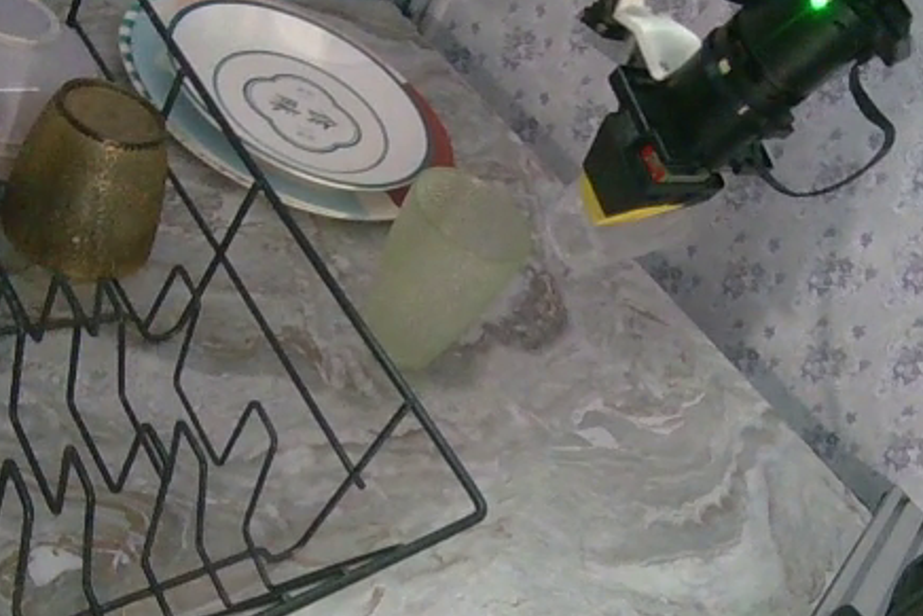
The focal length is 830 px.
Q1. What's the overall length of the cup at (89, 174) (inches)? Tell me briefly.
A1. Physically, the cup at (89, 174) is about 3.8 inches in length.

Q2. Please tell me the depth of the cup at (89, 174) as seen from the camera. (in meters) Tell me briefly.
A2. The depth of the cup at (89, 174) is 0.389 meters.

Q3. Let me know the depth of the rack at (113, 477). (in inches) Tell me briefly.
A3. Seen from the camera, the rack at (113, 477) lies at a depth of 15.7 inches.

